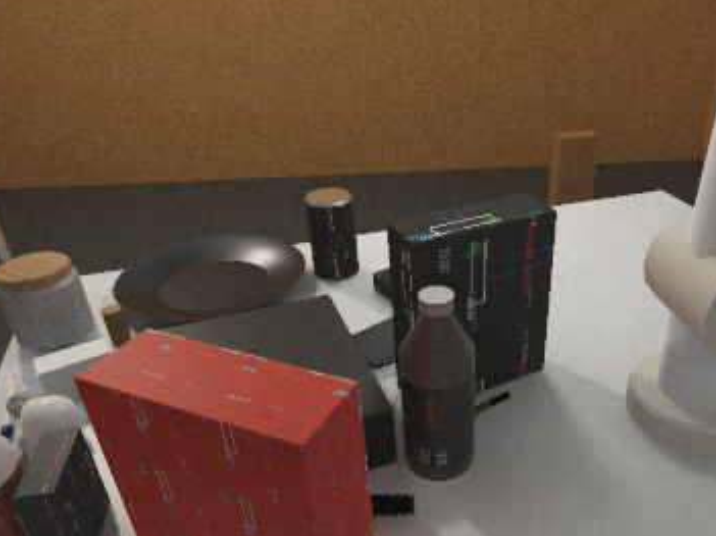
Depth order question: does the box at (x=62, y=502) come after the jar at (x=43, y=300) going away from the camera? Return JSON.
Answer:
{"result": false}
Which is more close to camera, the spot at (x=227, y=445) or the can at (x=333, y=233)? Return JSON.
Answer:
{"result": "spot at (x=227, y=445)"}
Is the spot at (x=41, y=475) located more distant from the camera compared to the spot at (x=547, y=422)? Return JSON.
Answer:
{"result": false}
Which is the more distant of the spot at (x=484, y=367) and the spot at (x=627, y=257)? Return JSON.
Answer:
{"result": "spot at (x=627, y=257)"}
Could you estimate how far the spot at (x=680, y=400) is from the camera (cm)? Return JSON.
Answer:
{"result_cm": 57.1}
